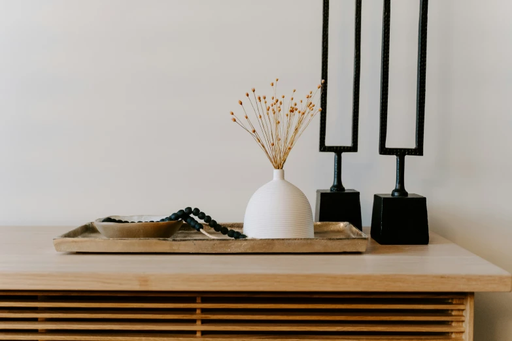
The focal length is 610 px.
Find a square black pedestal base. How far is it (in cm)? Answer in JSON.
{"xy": [399, 219], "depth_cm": 114.2}
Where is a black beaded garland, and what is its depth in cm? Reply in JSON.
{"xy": [189, 221], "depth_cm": 116.8}
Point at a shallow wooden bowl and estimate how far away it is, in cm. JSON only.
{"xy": [138, 227], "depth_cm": 110.5}
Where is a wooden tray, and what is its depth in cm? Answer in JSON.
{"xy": [210, 245], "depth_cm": 105.5}
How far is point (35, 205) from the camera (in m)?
1.388
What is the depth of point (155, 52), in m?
1.364
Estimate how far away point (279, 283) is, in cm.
93.2
